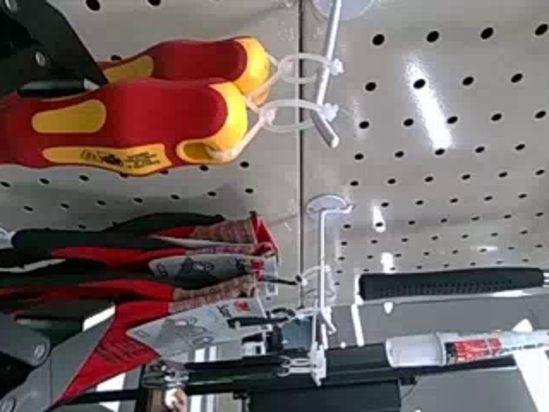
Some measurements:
> Measure how much further back point (98,368) is relative to point (139,151). (in mm) Tell me briefly.
About 131 mm.
> What distance separates point (6,115) from point (347,78) (mm)? Tell me briefly.
Just about 169 mm.
> How far does point (453,199) lie from the point of view of this shot (mm)? Tell me briefly.
313 mm from the camera.
> Looking at this photo, what's the depth of point (527,26) (mm)? Answer in a sentence.
I'd estimate 196 mm.
> How much distance separates the camera from point (347,78) (mm)? Tell me briefly.
Close to 216 mm.
